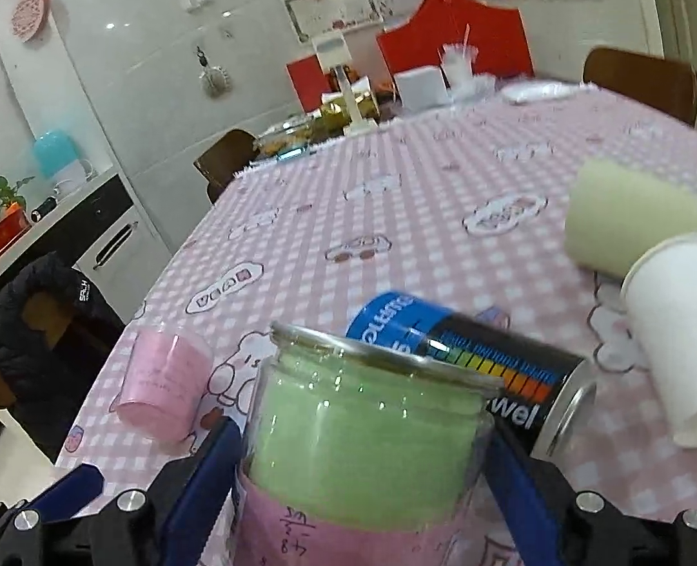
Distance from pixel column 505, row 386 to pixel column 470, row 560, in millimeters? roughly 83 mm
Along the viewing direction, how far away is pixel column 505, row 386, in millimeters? roughly 137 mm
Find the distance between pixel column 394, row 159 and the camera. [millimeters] roughly 596 mm
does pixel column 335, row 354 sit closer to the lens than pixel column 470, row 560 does yes
